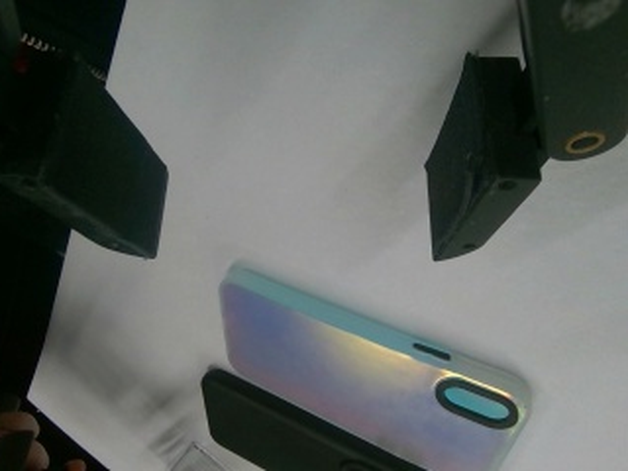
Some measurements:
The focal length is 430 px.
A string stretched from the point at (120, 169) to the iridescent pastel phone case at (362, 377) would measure 14.6 cm.
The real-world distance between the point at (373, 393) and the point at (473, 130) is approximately 15.6 cm.
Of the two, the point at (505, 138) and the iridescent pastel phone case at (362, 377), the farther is the iridescent pastel phone case at (362, 377).
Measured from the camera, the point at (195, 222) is 21.1 cm away.
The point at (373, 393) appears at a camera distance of 19.7 cm.
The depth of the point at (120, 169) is 9.0 cm.
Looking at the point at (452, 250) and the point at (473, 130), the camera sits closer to the point at (473, 130).
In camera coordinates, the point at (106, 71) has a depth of 19.1 cm.
